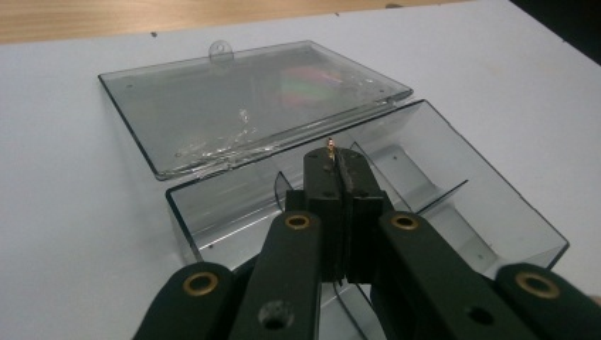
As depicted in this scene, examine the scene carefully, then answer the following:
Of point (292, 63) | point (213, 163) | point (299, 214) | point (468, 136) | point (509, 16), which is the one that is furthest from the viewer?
point (509, 16)

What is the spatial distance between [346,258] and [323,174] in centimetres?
2.6

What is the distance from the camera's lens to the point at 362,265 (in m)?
0.08

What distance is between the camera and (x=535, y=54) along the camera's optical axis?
441 millimetres

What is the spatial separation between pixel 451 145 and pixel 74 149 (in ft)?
0.78

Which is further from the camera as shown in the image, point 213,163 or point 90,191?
point 90,191

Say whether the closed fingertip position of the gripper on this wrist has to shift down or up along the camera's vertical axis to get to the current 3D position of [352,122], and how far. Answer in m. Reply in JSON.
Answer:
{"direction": "up", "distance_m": 0.031}

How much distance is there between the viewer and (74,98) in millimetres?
199

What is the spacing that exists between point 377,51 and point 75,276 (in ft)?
1.05

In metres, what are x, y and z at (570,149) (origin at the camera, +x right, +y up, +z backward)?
(0.283, 0.022, -0.320)

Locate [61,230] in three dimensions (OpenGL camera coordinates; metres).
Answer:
(-0.119, -0.030, -0.152)

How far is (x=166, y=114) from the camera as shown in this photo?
187 mm

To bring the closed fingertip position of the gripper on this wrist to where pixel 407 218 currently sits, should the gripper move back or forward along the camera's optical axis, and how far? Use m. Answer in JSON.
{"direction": "back", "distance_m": 0.034}

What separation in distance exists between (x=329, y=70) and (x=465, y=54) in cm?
23.1

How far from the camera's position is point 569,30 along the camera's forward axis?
0.55 metres

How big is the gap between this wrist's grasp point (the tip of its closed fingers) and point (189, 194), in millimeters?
68

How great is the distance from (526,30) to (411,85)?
33.4 centimetres

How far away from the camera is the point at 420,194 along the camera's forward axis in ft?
0.74

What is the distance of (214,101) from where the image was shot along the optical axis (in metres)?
0.21

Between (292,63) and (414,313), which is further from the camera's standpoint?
(292,63)

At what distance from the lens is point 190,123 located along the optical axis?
179 mm

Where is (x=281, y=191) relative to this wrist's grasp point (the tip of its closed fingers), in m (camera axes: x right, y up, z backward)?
(-0.021, -0.011, -0.068)

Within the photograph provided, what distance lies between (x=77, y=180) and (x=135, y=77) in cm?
8.6

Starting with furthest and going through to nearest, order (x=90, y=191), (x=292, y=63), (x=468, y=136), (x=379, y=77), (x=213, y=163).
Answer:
(x=468, y=136)
(x=292, y=63)
(x=379, y=77)
(x=90, y=191)
(x=213, y=163)

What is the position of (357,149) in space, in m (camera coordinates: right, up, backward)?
(0.037, 0.014, -0.201)

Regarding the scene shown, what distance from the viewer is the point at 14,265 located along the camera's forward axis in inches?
5.48

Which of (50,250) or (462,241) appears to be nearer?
(50,250)
